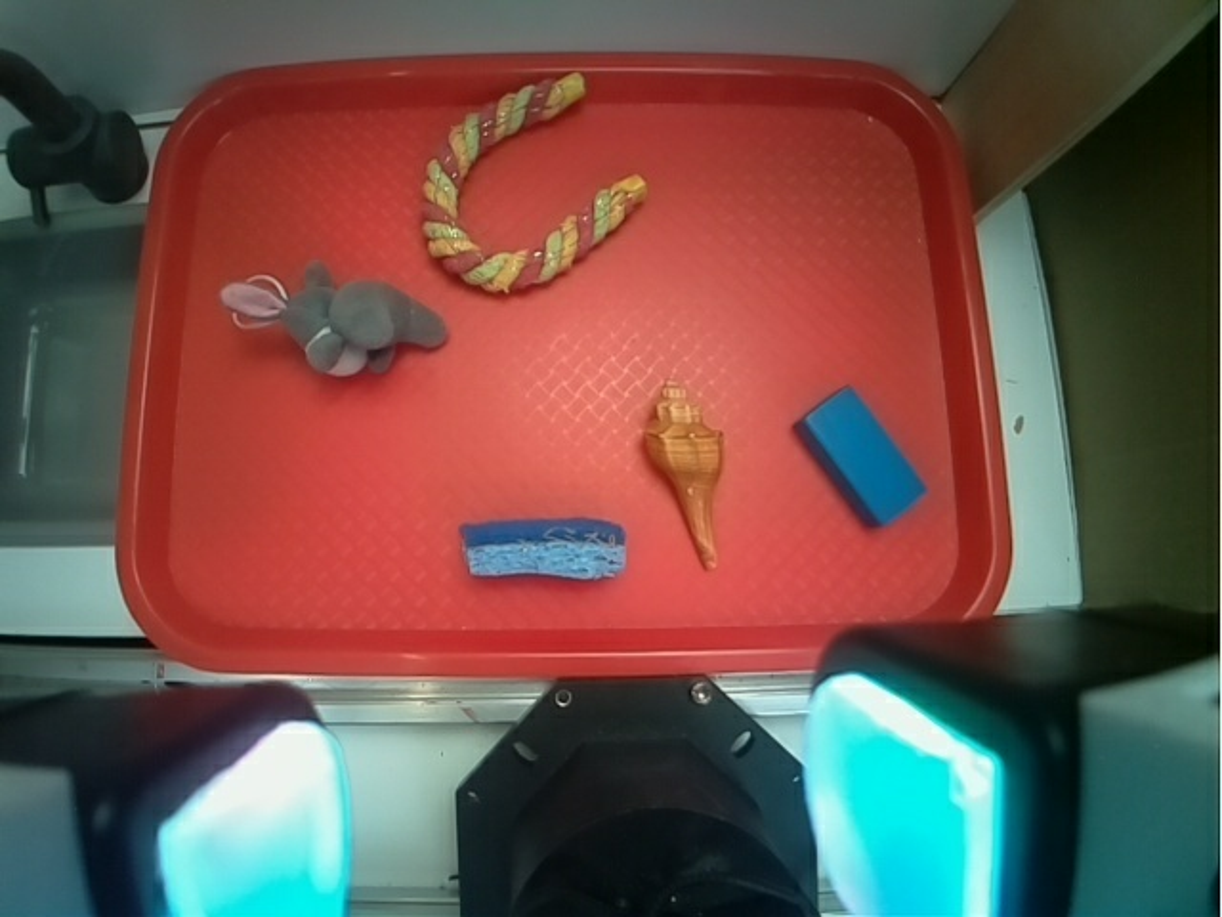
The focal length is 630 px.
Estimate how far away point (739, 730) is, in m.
0.299
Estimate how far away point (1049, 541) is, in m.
0.340
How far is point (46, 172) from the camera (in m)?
0.343
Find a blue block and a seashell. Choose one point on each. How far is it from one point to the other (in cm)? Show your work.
Blue block: pixel (860, 457), depth ≈ 32.3 cm
Seashell: pixel (686, 469), depth ≈ 31.8 cm
Gap in the image plane ≈ 9.2 cm
Depth gap = 32.3 - 31.8 = 0.5 cm
Straight-line distance = √(gap in the image plane² + depth gap²) = √(9.2² + 0.5²) = 9.2 cm
